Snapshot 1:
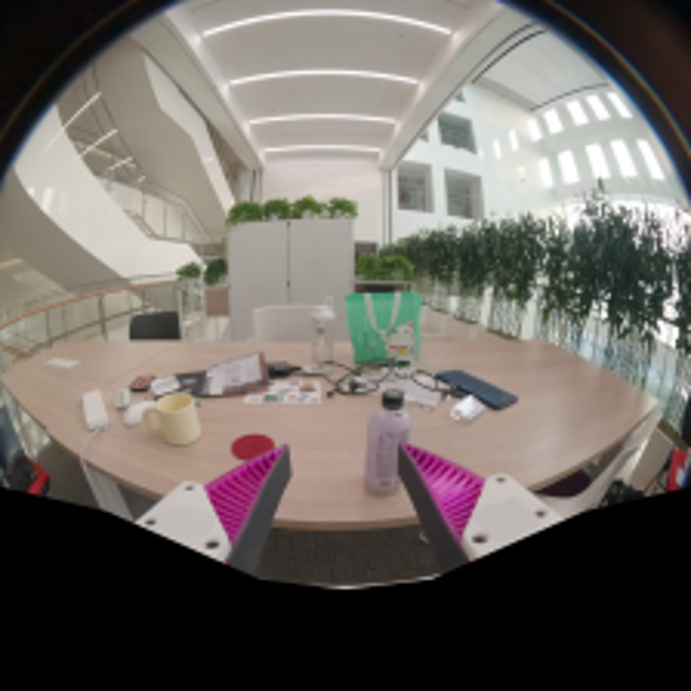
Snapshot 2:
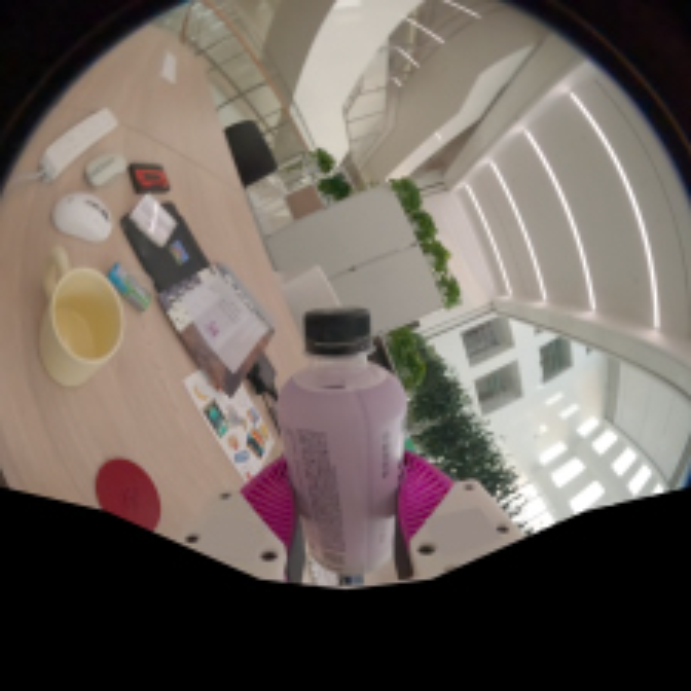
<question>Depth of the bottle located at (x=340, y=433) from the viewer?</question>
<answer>about 89 millimeters</answer>
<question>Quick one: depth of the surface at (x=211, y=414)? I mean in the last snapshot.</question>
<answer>about 374 millimeters</answer>
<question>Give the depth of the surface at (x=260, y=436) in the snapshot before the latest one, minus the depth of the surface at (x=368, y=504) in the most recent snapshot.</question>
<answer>426 millimeters</answer>
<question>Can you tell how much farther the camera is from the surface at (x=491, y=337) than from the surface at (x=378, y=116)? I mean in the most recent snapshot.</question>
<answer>about 2178 millimeters</answer>
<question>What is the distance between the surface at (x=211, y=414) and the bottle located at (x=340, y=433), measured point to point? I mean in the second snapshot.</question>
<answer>about 363 millimeters</answer>
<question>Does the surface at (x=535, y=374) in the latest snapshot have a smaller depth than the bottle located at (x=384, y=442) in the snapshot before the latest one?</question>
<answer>no</answer>
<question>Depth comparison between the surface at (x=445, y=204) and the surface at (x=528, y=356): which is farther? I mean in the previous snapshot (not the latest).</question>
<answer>the surface at (x=445, y=204)</answer>
